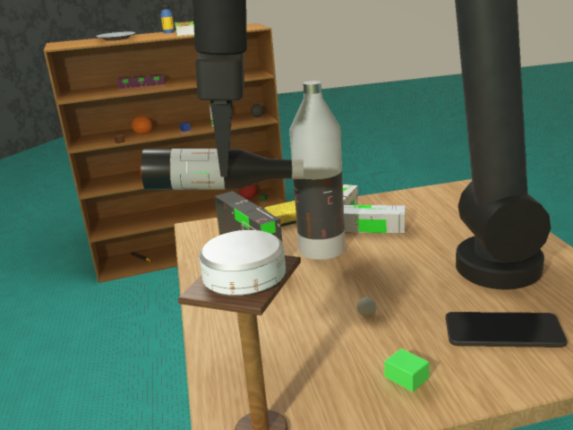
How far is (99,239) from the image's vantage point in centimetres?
245.1

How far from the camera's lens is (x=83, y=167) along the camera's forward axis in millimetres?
2550

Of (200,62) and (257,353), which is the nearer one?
(257,353)

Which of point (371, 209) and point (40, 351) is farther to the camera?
point (40, 351)

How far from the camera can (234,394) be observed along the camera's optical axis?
0.775 meters

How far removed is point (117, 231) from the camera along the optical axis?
8.224 feet

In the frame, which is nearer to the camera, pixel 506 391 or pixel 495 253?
pixel 506 391

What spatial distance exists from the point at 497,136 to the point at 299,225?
38.4 cm

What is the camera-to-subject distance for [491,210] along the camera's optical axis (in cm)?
90.7

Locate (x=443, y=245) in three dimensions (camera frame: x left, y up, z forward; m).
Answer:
(-0.291, -0.057, 1.100)

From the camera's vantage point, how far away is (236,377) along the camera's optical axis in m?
0.806

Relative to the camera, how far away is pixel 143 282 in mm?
2490

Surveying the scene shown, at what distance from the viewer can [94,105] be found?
2473mm

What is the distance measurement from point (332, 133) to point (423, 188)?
0.436 m

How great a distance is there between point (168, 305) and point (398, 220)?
1.371 m

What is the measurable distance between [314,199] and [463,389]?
425 millimetres

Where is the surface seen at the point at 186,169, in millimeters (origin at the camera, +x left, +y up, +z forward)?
(141, 64, 867)
